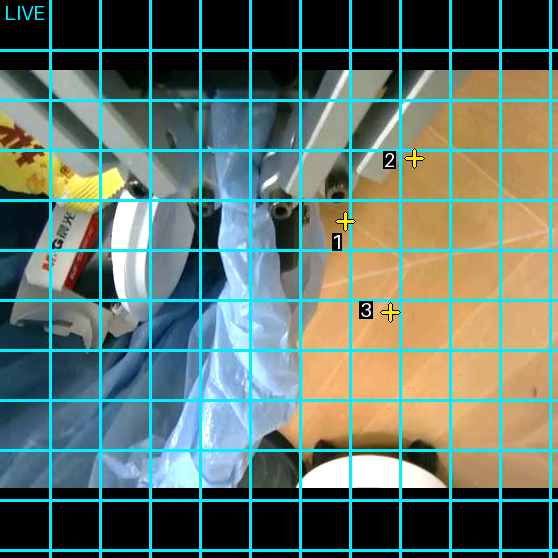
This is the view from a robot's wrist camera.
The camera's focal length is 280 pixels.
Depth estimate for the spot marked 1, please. It's 45.9 cm away.
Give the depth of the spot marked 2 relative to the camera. Somewhere near 40.8 cm.
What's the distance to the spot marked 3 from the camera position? It's 52.0 cm away.
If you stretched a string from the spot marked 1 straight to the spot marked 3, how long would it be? Just about 16.2 cm.
